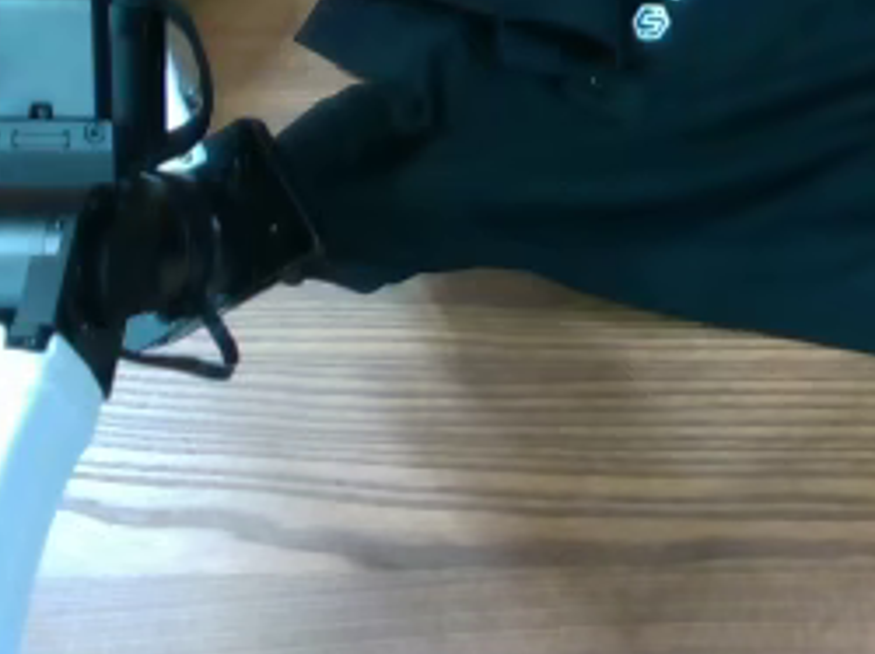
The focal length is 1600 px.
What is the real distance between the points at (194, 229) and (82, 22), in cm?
10.4
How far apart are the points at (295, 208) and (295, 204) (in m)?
0.001
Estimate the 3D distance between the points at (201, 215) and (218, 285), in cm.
3.9
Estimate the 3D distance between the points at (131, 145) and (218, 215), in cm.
6.7
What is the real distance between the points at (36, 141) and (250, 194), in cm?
12.8
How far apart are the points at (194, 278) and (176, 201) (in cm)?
3.2
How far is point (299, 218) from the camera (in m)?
0.677
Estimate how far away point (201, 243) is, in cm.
63.4
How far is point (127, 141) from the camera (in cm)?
58.4
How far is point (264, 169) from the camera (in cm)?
67.8
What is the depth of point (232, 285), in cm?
68.2
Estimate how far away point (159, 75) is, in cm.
59.8
